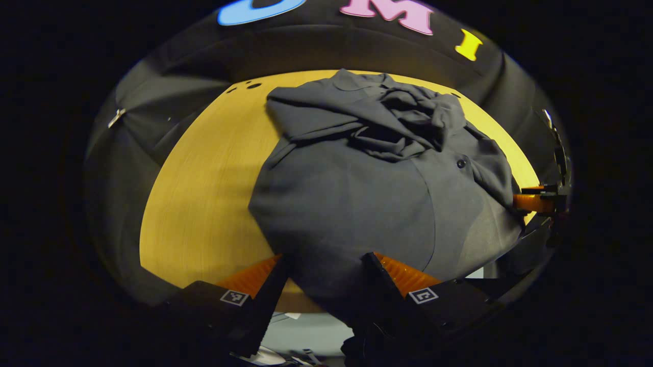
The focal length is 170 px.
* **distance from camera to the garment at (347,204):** 16 centimeters
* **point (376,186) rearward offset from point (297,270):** 4 centimeters
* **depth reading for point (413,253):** 13 centimeters
